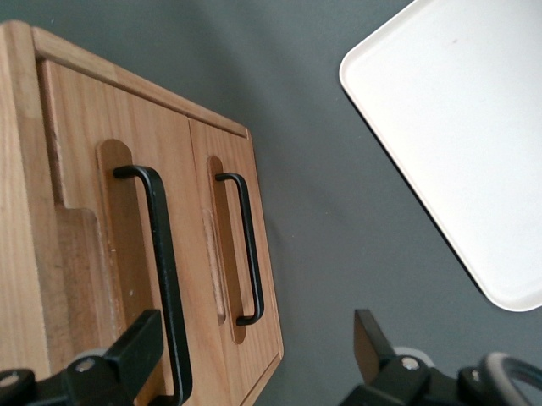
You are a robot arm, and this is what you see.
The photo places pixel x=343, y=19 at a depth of 44.1cm.
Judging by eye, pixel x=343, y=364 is 46.1cm from the camera.
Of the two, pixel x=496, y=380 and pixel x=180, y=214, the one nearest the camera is pixel x=496, y=380.
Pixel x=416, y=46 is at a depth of 41.0cm.
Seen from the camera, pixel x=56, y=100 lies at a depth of 19.3cm.
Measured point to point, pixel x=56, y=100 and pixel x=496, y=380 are 24.3cm apart.
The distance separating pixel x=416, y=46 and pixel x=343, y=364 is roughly 43.9cm.
